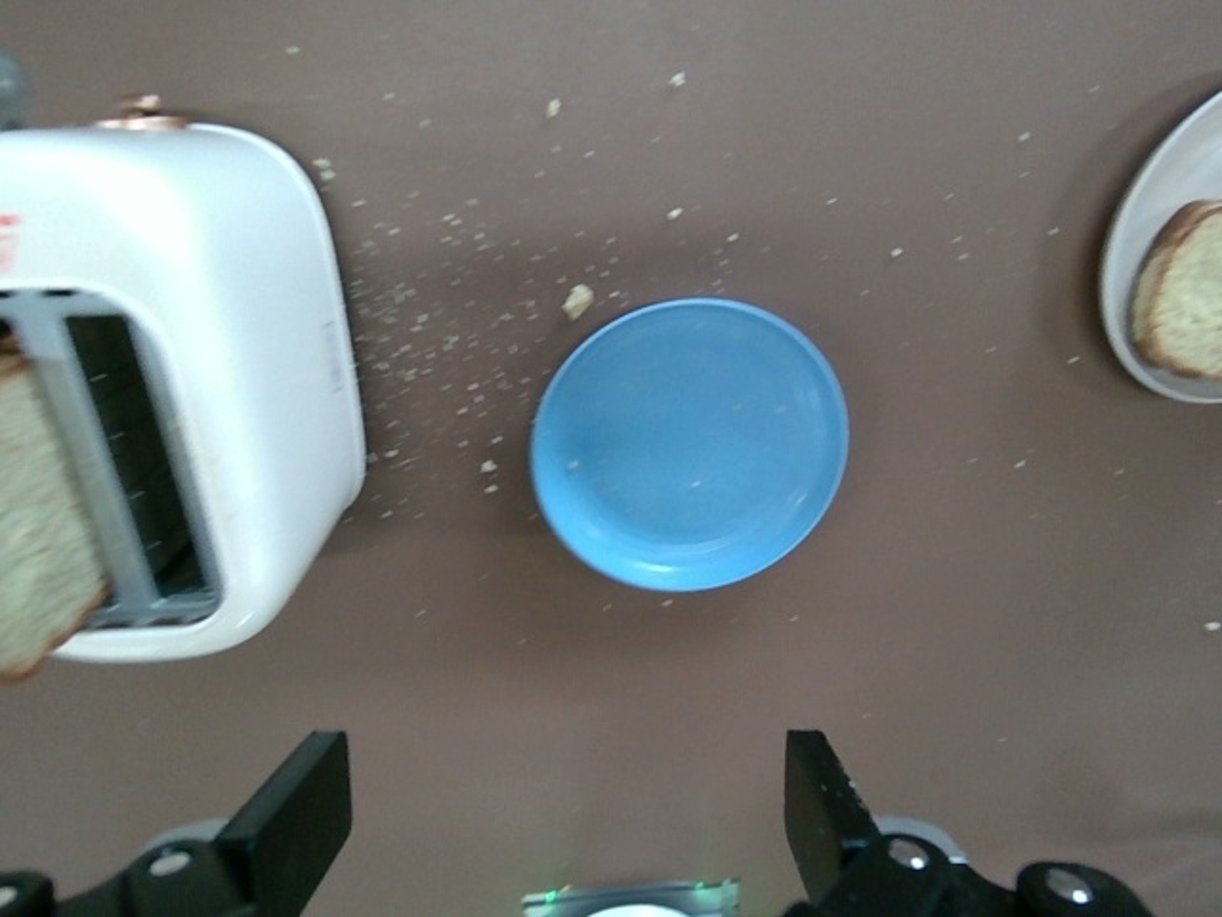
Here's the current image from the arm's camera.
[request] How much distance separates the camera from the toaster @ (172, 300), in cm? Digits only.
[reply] 27.2
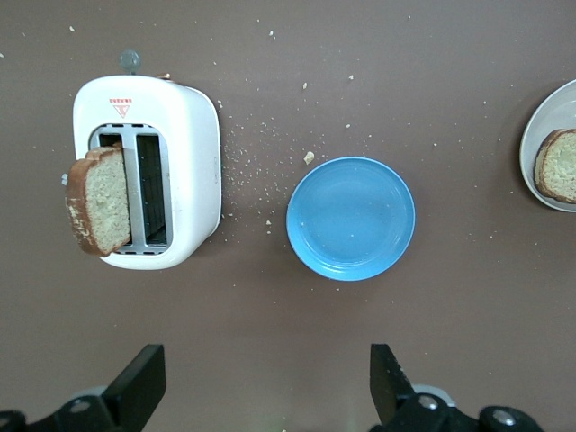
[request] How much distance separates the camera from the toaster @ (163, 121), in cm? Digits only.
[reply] 37.2
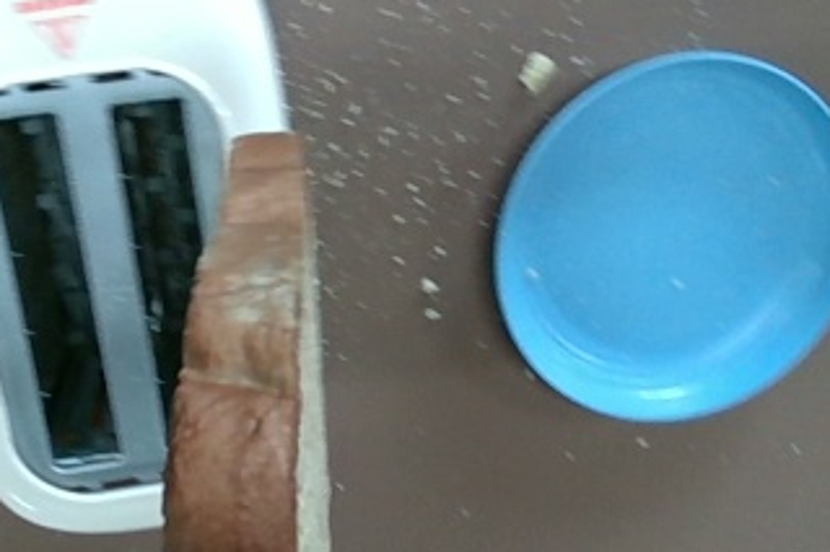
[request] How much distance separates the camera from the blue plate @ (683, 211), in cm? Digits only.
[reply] 52.5
